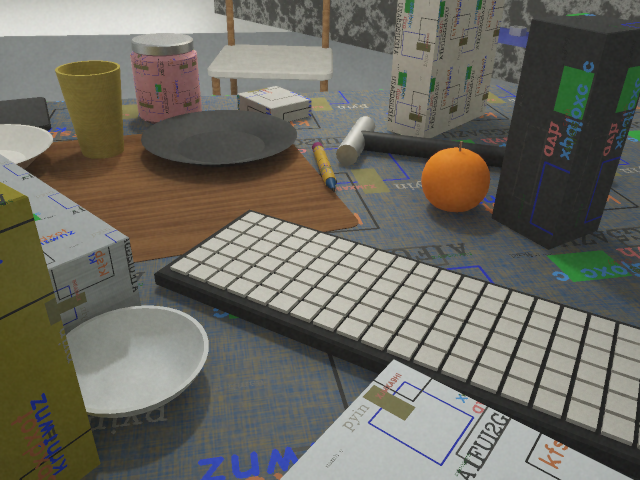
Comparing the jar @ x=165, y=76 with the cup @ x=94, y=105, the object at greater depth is the jar.
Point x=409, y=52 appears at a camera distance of seventy-two centimetres.
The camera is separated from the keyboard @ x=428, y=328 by forty centimetres.
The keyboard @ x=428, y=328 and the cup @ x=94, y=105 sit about forty-seven centimetres from each other.
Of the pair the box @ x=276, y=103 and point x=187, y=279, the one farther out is the box @ x=276, y=103.
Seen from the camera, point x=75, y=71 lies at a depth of sixty-seven centimetres.
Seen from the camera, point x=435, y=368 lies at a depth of thirty-six centimetres.
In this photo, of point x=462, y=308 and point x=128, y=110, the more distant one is point x=128, y=110.
